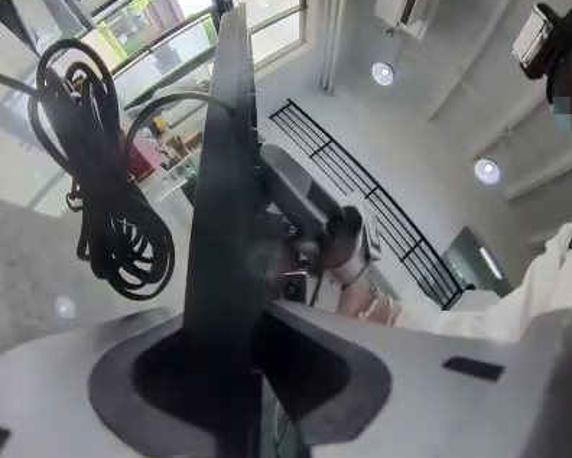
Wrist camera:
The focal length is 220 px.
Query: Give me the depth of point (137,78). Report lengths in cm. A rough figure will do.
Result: 236
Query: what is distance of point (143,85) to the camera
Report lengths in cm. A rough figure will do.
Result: 254
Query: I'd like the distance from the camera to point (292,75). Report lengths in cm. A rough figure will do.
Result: 447
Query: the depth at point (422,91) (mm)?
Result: 4474
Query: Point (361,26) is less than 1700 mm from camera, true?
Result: no
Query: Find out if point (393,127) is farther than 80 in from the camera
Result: yes
